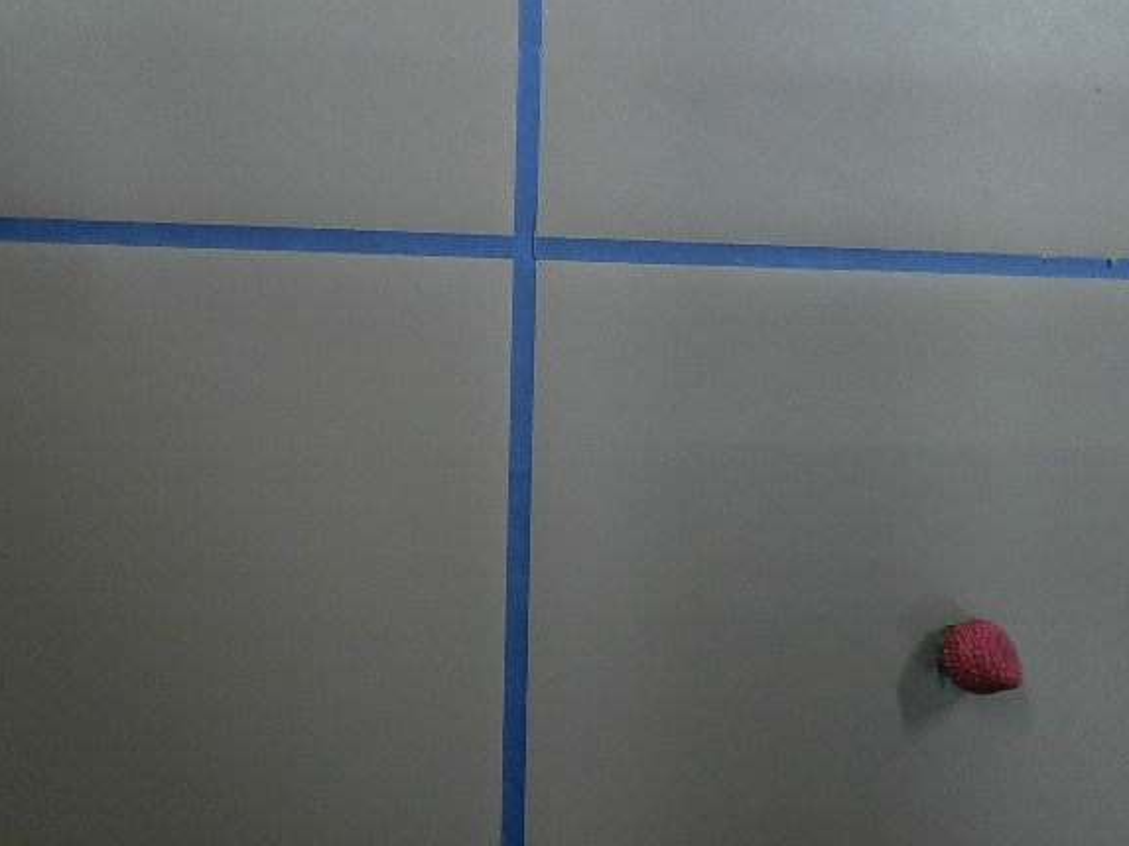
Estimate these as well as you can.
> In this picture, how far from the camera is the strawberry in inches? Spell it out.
Fifteen inches
